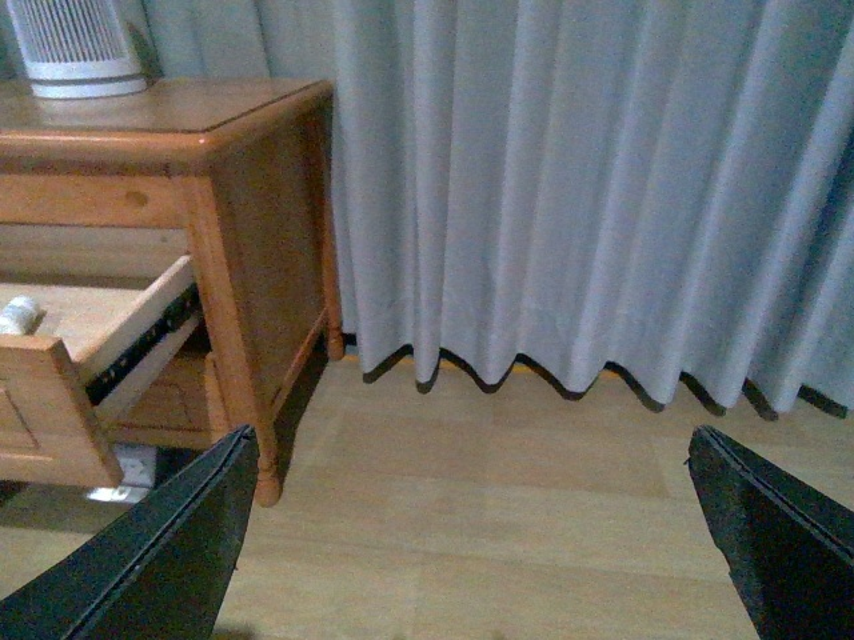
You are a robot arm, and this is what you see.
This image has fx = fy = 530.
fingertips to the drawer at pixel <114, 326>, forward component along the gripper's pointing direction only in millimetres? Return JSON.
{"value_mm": 307}
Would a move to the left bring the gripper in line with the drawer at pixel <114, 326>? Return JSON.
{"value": true}
